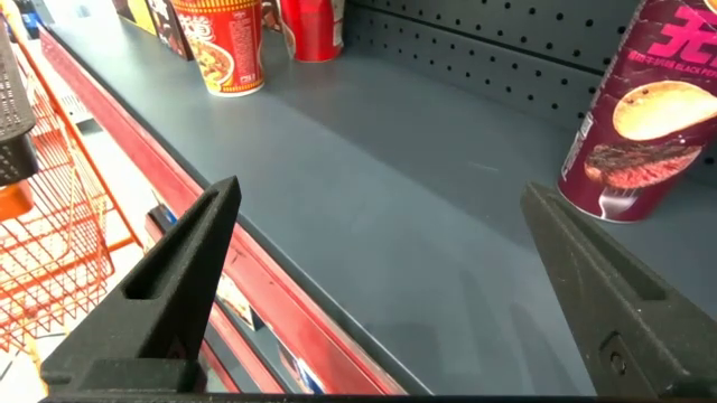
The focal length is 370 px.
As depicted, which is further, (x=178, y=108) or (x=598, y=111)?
(x=178, y=108)

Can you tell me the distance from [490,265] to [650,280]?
18.1 centimetres

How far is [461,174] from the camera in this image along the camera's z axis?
32.9 centimetres

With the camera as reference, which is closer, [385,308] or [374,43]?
[385,308]

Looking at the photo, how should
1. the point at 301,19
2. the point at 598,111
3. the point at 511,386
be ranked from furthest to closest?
1. the point at 301,19
2. the point at 598,111
3. the point at 511,386

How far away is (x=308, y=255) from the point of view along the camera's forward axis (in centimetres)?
25.9

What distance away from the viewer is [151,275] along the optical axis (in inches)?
3.27

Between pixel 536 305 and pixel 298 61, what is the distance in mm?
417

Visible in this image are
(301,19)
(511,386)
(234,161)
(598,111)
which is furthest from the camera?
(301,19)

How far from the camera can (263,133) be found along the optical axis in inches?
14.57

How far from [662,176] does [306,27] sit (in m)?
0.41

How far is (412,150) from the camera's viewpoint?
35.4cm

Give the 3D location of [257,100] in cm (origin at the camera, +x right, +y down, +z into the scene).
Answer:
(-11.5, -11.5, 42.0)

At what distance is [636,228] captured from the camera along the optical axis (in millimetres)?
282

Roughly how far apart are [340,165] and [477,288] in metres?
0.16

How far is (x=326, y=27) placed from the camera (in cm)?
47.5

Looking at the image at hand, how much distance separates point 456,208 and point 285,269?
0.469 ft

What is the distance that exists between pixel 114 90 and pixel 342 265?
377 mm

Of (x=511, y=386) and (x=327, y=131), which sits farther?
(x=327, y=131)

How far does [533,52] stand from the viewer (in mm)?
367

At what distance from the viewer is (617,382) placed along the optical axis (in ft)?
0.25

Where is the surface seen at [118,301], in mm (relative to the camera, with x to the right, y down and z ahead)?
(-48, 21, 74)

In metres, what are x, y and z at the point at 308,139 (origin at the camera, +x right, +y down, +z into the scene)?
(-0.049, -0.061, 0.365)
